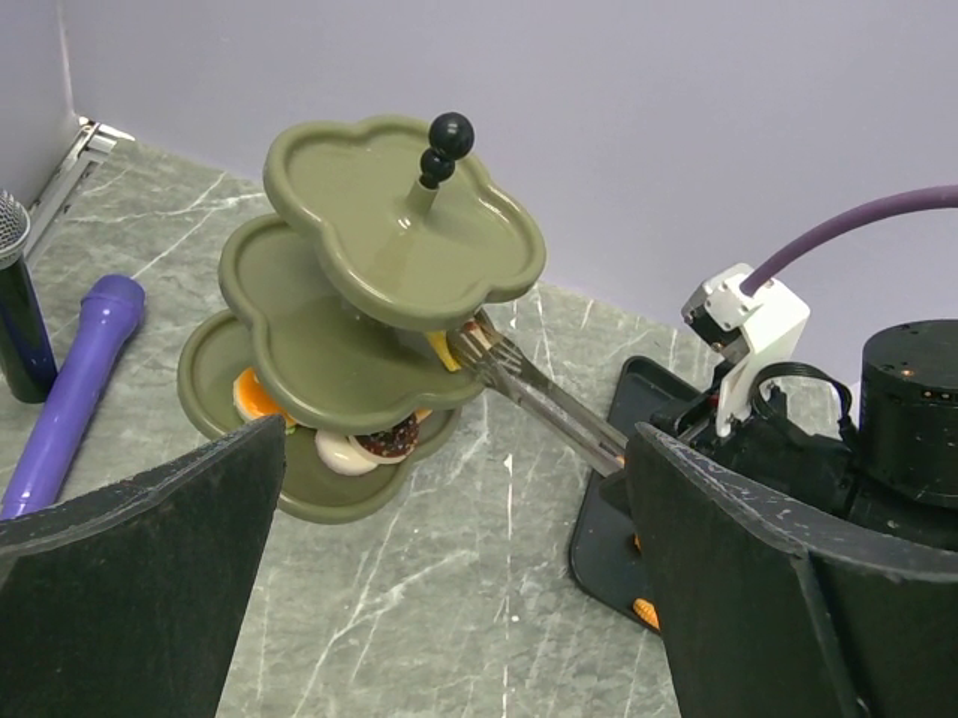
Which half of the photo would you search to find the orange pastry near (250,400), left or right?
=> left
For a person standing where the camera is and facing the same way, which hand, right or left, is farther from the orange pastry near (250,400)?
=> right
